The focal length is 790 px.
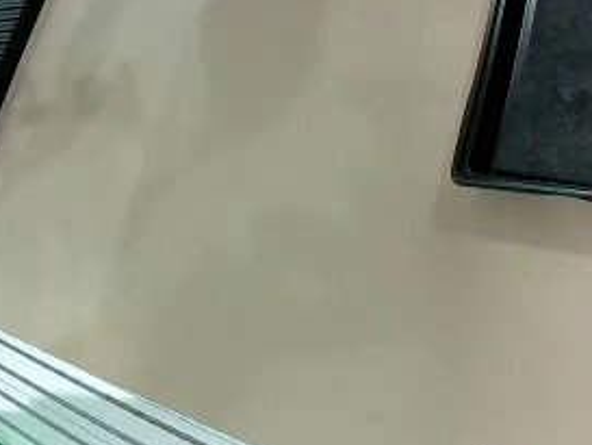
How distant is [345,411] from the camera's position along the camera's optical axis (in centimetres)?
50.0

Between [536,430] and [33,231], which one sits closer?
[536,430]

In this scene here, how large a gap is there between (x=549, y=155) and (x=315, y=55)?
222mm

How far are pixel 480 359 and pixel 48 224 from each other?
45.3 centimetres

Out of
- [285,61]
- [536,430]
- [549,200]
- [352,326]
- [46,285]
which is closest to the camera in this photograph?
[536,430]

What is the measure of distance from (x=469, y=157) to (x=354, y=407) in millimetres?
176

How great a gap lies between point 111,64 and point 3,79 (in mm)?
181

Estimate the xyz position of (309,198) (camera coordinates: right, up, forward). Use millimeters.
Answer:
(10, 18, 572)

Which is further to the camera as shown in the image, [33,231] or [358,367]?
[33,231]

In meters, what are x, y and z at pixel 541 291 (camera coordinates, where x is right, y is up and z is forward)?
(0.148, -0.041, 0.454)

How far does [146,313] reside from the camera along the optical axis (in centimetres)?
62.5

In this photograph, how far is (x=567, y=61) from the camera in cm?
47.5

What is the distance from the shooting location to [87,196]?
71.4 cm

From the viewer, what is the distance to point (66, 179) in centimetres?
74.1

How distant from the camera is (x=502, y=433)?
1.442 ft

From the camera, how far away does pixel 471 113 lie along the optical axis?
484 mm

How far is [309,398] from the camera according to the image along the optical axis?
1.703 feet

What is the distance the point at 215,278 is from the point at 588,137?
29.6 centimetres

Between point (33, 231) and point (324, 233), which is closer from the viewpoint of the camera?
point (324, 233)

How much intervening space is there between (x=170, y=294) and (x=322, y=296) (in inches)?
5.64

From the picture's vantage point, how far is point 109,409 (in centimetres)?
81.4

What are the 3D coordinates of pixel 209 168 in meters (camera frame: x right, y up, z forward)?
(-0.071, 0.045, 0.637)

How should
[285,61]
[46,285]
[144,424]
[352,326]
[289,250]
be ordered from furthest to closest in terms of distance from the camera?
[144,424]
[46,285]
[285,61]
[289,250]
[352,326]
